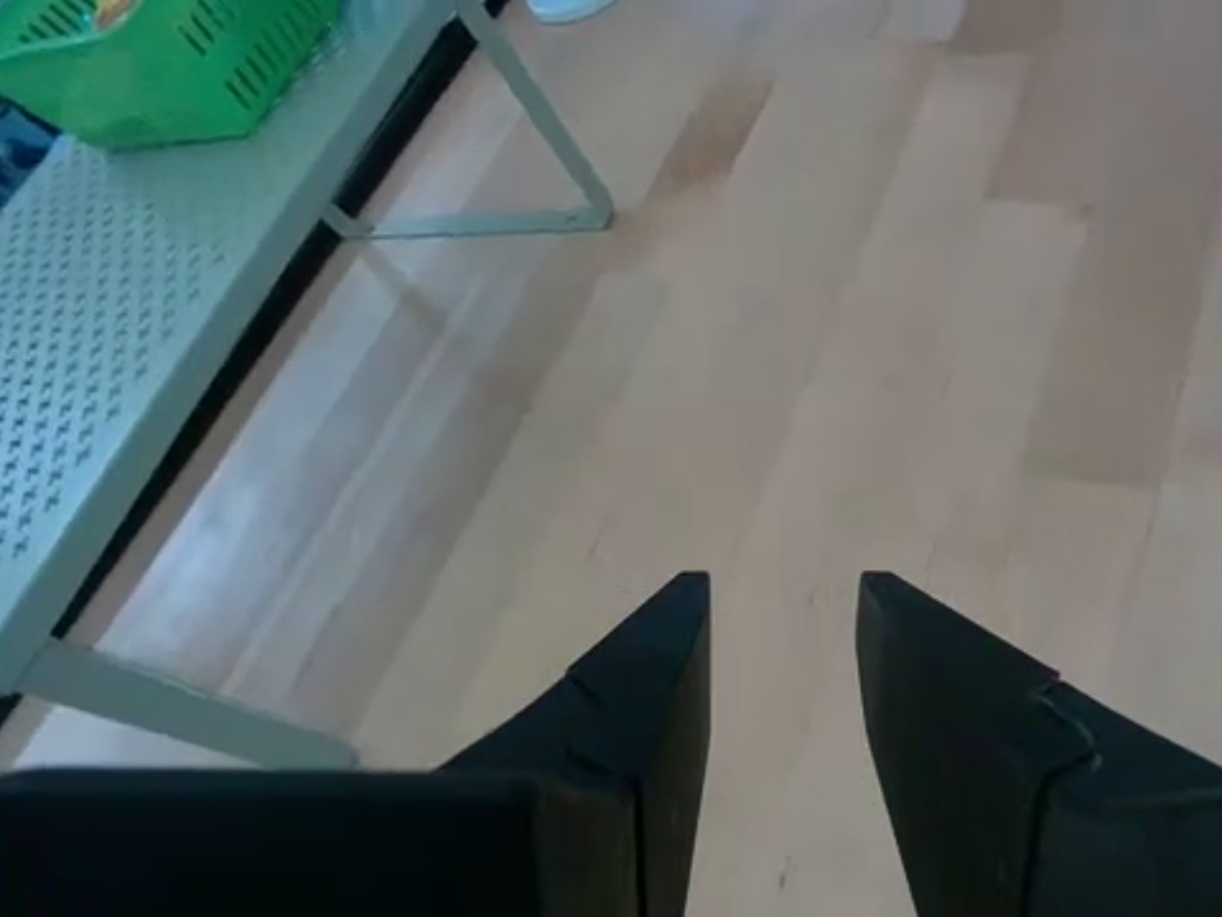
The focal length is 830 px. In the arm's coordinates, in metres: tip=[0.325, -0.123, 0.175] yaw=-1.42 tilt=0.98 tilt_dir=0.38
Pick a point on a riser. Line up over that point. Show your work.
Riser: at (90, 383)
Where the gripper would land: (935, 842)
Gap right in the picture ~ -0.244 m
Gap up in the picture ~ 0.135 m
Picture right, in the arm's axes = (cos(yaw), sin(yaw)) = (cos(-1.42), sin(-1.42)) = (0.150, -0.989)
Picture up, in the arm's axes = (-sin(yaw), cos(yaw)) = (0.989, 0.150)
Move = gap right * picture right + gap up * picture up = -0.244 * (0.150, -0.989) + 0.135 * (0.989, 0.150) = (0.097, 0.262) m
Goal = tip + move = (0.325, -0.123) + (0.097, 0.262) = (0.422, 0.139) m
Length of the move = sqrt(0.097**2 + 0.262**2) = 0.279 m
Lined up already (within 0.02 m)? 0.279 >= 0.02, so no
